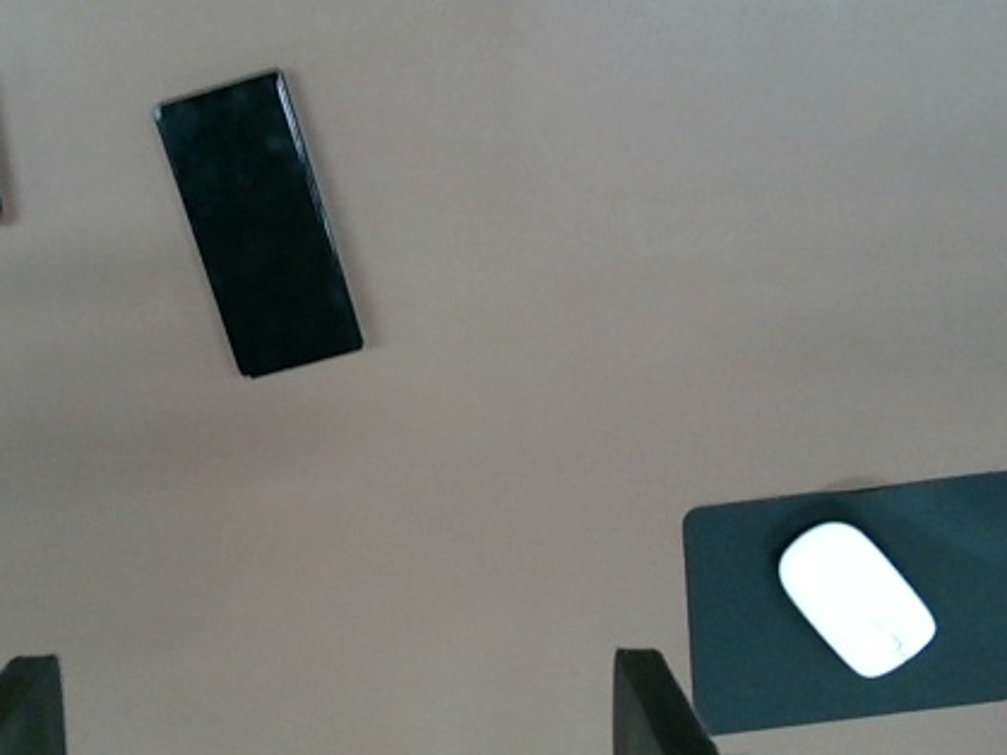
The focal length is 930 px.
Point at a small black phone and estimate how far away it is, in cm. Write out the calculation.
Pixel: (231, 138)
Endpoints: (217, 86), (299, 363)
Size in pixels = sqrt((299 - 217)^2 + (363 - 86)^2) = 289 px
Actual size: about 15.5 cm
Depth = focal length * actual size / size in pixels = 930 * 15.5 / 289 = 49.9 cm
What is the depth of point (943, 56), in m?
0.49
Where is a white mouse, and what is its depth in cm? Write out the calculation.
Pixel: (839, 578)
Endpoints: (818, 629), (893, 565)
Size in pixels = sqrt((893 - 818)^2 + (629 - 565)^2) = 99 px
Actual size: about 5.8 cm
Depth = focal length * actual size / size in pixels = 930 * 5.8 / 99 = 54.5 cm
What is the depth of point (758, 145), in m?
0.50
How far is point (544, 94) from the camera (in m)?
0.49
